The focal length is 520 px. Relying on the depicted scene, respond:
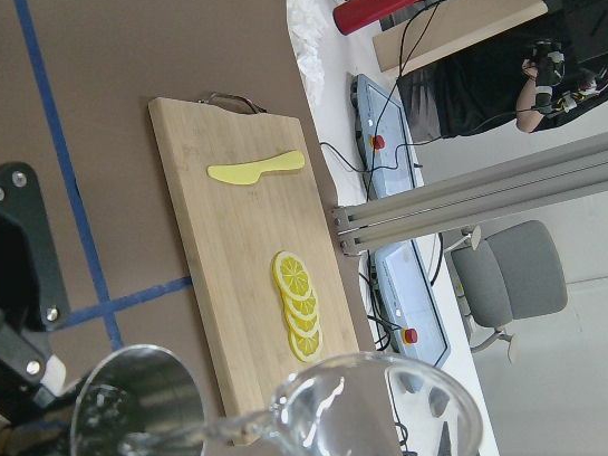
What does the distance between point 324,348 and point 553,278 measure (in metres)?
1.896

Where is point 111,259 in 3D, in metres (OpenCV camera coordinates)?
(-0.154, 0.026, 0.420)

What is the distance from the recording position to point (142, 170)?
0.468m

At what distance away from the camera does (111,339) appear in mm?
403

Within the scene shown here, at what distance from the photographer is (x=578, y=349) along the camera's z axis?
234.1 centimetres

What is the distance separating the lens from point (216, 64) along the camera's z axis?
592 millimetres

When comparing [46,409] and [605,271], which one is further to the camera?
[605,271]

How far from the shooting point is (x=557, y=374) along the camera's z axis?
240.6 centimetres

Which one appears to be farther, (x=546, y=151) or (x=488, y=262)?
(x=488, y=262)

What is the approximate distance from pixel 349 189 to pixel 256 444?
23.50 inches

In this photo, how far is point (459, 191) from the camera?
0.615m

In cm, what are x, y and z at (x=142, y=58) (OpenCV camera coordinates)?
(-15.3, -16.1, 50.1)

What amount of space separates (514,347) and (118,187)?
2.166m

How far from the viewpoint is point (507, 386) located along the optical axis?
99.99 inches

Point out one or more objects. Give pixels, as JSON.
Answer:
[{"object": "glass cup", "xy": [375, 444]}]

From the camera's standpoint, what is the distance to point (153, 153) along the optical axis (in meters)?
0.483

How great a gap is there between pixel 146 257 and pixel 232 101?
0.763 ft
